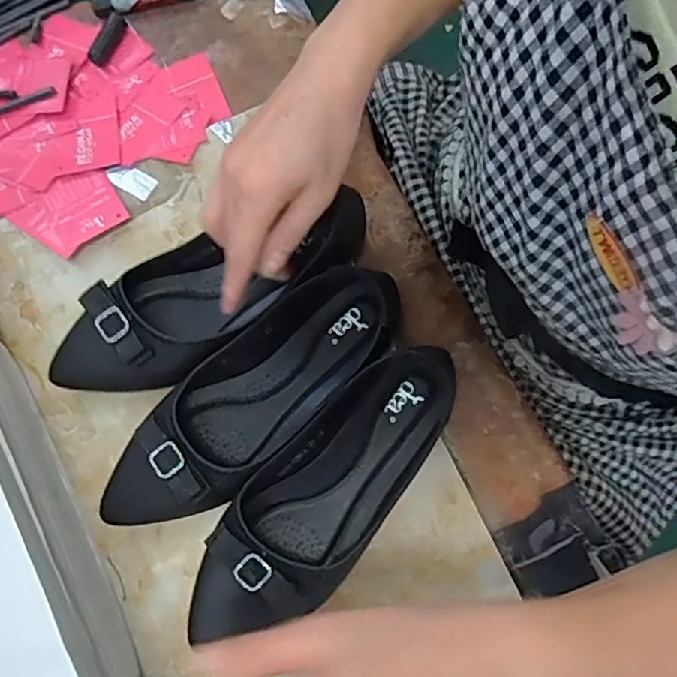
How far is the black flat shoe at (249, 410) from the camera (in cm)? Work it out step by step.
Opposite edges: (119, 524), (380, 272)
Physical size across the view ~ 25.6 cm
Apparent size = sqrt((380 - 119)**2 + (524 - 272)**2) = 363 px
Focal length ~ 570 px
Depth = focal length * physical size / apparent size = 570 * 25.6 / 363 = 40.2 cm
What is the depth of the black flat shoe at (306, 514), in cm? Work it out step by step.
Opposite edges: (435, 346), (204, 643)
Physical size across the view ~ 26.3 cm
Apparent size = sqrt((435 - 204)**2 + (643 - 346)**2) = 376 px
Depth = focal length * physical size / apparent size = 570 * 26.3 / 376 = 39.9 cm
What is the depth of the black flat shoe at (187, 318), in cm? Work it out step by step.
Opposite edges: (48, 374), (366, 227)
Physical size across the view ~ 25.6 cm
Apparent size = sqrt((366 - 48)**2 + (374 - 227)**2) = 350 px
Depth = focal length * physical size / apparent size = 570 * 25.6 / 350 = 41.7 cm
